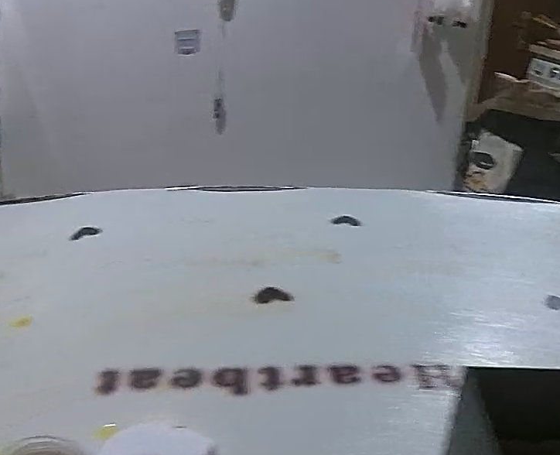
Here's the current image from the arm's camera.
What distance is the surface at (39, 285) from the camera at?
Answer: It's 446 mm away.
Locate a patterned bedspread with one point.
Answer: No patterned bedspread in view, so I can't say.
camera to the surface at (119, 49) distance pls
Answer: Its depth is about 1261 mm.
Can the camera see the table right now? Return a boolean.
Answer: true
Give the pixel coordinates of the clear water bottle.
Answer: I don't see a clear water bottle.
